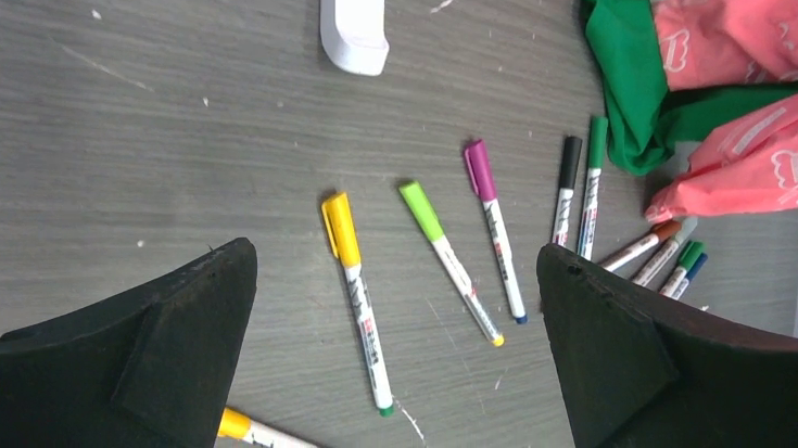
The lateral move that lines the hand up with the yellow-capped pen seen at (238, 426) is 3.2 inches to the left.
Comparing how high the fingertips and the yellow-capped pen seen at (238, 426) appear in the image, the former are higher.
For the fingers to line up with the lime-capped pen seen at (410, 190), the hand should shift 0.3 inches to the right.
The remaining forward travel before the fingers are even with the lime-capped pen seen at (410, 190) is 3.9 inches.
